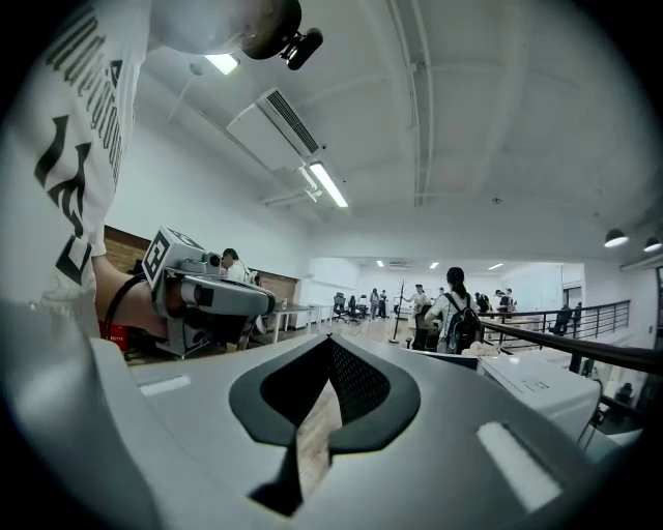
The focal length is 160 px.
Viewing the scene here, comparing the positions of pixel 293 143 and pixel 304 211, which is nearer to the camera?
pixel 293 143

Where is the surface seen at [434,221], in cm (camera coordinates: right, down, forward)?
(227.3, -85.7, 306.4)

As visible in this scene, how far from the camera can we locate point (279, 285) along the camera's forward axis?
3725mm

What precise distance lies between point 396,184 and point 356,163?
95.3cm

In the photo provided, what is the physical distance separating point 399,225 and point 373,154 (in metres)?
1.751

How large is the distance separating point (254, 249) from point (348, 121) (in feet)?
8.991

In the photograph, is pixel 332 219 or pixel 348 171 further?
pixel 332 219

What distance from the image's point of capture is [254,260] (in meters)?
2.945

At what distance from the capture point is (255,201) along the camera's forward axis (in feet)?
9.324

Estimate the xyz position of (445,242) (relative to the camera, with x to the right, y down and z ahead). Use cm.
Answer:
(244.5, -36.1, 292.3)

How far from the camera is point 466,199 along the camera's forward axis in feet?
8.969

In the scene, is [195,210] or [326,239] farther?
[326,239]

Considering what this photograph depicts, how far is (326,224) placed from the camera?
171.49 inches

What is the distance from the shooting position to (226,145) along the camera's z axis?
194.5 cm

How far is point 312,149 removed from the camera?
1.638m

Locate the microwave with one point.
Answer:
(539, 387)

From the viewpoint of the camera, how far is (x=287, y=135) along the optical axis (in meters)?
1.458

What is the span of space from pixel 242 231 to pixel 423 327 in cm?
347.8
